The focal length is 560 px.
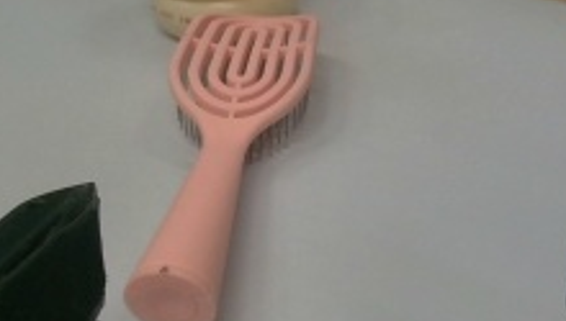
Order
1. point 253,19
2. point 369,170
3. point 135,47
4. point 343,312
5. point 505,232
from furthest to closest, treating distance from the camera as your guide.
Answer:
1. point 135,47
2. point 253,19
3. point 369,170
4. point 505,232
5. point 343,312

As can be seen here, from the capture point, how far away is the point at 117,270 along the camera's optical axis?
0.226 meters

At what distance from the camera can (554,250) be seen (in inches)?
8.68

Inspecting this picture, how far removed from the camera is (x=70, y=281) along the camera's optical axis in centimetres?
7.8

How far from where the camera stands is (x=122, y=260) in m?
0.230

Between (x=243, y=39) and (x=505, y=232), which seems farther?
(x=243, y=39)

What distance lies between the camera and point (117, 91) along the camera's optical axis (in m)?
0.340

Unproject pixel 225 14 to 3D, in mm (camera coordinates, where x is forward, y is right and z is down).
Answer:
(359, -37, -93)

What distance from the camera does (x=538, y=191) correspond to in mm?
248

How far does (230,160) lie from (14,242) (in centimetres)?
17.1

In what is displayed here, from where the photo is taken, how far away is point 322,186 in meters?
0.259

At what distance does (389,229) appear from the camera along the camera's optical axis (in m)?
0.235

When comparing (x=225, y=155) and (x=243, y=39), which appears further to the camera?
(x=243, y=39)

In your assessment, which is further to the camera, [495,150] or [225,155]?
[495,150]

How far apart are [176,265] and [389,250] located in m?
0.092

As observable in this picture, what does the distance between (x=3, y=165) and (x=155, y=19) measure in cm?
17.9

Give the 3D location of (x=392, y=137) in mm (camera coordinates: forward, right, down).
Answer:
(286, 56, -12)

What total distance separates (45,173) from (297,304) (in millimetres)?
152

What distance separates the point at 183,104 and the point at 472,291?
155mm

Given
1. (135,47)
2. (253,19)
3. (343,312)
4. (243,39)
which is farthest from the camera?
(135,47)

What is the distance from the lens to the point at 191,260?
0.594 feet

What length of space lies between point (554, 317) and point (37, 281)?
18.4 cm

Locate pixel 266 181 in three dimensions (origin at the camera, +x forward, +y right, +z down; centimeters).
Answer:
(26.5, -0.8, 1.0)
